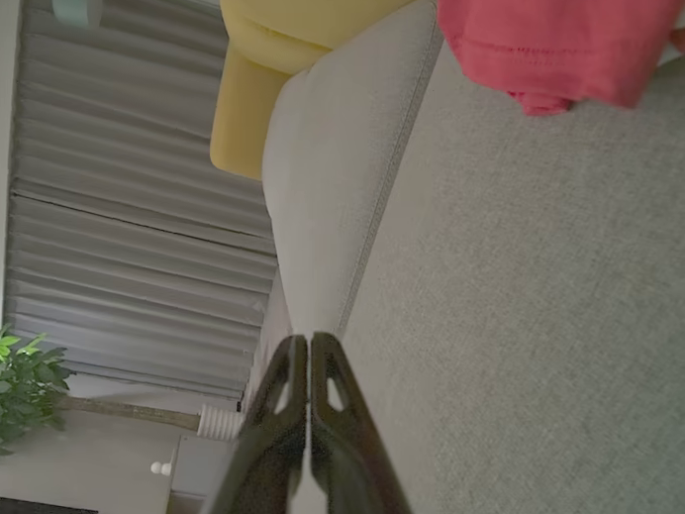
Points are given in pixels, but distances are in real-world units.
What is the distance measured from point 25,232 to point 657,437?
4115 millimetres

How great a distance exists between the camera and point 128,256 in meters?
3.639

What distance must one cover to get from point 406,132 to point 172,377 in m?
3.874

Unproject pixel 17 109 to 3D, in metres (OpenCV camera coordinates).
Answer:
(-2.200, -1.004, 3.232)

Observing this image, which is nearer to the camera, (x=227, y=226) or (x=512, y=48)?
(x=512, y=48)

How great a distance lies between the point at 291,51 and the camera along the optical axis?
1.706 meters

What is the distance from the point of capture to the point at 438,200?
0.302 m

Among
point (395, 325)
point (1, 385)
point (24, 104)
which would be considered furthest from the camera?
point (24, 104)

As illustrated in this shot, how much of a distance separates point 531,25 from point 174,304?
3896 millimetres

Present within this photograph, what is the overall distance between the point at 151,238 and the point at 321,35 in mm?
2728

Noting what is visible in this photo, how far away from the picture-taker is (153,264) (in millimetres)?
3691

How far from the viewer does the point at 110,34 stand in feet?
10.590

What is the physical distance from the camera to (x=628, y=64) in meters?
0.150

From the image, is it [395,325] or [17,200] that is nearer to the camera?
[395,325]

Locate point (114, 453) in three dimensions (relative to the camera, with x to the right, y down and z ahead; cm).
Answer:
(-153.2, 131.2, 304.3)

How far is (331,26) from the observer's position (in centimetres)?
114.8

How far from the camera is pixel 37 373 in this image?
3007mm

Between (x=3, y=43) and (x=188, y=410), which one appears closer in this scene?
(x=3, y=43)

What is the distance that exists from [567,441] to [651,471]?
30 mm

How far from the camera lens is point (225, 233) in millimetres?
3724

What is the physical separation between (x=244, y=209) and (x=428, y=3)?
321.5cm

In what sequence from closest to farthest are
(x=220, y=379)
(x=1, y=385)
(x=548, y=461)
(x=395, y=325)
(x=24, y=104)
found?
(x=548, y=461) → (x=395, y=325) → (x=1, y=385) → (x=24, y=104) → (x=220, y=379)

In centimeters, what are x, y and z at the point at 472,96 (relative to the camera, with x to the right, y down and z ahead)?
(7.4, -9.1, 29.9)
